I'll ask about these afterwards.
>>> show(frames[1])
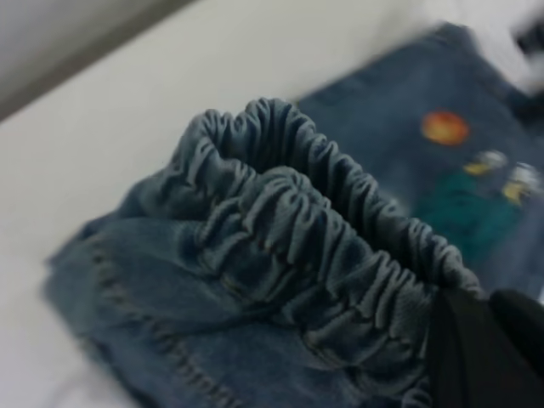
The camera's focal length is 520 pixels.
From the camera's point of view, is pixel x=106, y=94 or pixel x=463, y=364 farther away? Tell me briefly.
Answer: Of the two, pixel x=463, y=364 and pixel x=106, y=94, the farther is pixel x=106, y=94.
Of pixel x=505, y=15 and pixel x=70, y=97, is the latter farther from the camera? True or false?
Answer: false
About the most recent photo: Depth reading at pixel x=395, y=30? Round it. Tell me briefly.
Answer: From where the picture was taken, pixel x=395, y=30 is about 20 inches away.
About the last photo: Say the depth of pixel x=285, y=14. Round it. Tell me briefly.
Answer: The camera sees pixel x=285, y=14 at a depth of 19 inches.
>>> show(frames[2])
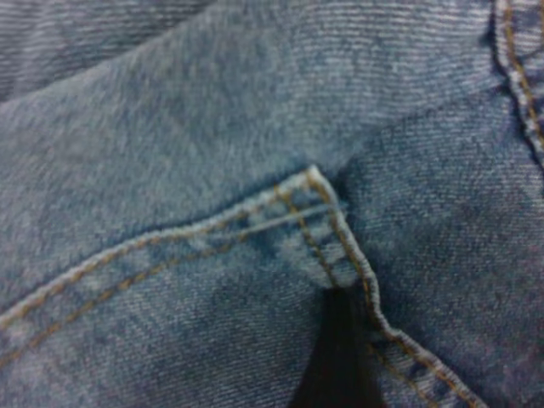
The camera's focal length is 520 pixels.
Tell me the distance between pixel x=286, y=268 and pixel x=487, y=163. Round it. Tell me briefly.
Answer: The distance of pixel x=286, y=268 from pixel x=487, y=163 is about 2 inches.
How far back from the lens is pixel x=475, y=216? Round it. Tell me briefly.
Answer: The depth of pixel x=475, y=216 is 5 inches.
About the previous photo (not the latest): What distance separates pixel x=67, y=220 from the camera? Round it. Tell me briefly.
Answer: Measured from the camera, pixel x=67, y=220 is 15 inches away.
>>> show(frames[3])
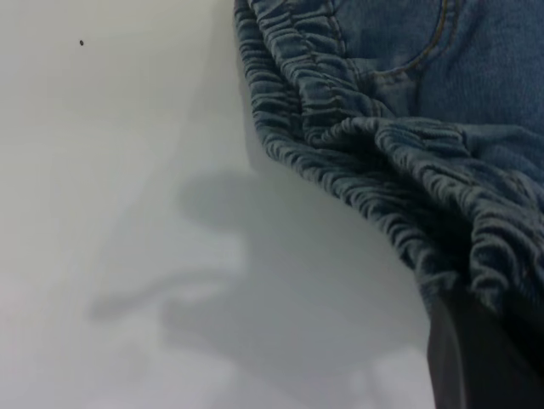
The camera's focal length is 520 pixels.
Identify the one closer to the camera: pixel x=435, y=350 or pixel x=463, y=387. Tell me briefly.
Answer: Between pixel x=435, y=350 and pixel x=463, y=387, the one more in the foreground is pixel x=463, y=387.
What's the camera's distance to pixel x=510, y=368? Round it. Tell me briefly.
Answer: The z-distance from the camera to pixel x=510, y=368 is 4 inches.
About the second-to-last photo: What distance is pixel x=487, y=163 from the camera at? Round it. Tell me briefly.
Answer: Along the camera's viewing axis, pixel x=487, y=163 is 4 inches out.
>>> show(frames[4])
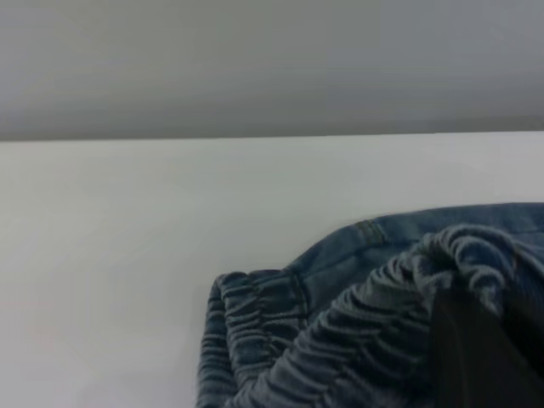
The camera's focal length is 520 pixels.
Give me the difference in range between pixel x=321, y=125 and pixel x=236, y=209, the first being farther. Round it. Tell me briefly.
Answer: Compared with pixel x=236, y=209, pixel x=321, y=125 is farther from the lens by 4 inches.
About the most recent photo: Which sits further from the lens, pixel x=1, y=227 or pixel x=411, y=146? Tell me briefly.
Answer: Of the two, pixel x=411, y=146 and pixel x=1, y=227, the farther is pixel x=411, y=146.
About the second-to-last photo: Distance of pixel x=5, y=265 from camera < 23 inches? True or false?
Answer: true
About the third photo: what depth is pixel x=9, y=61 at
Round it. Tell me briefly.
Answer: Pixel x=9, y=61 is at a depth of 14 inches.
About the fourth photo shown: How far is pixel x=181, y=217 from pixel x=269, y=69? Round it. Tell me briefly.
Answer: Pixel x=181, y=217 and pixel x=269, y=69 are 7 inches apart.
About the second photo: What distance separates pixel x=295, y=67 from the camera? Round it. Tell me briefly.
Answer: Pixel x=295, y=67 is at a depth of 4 inches.
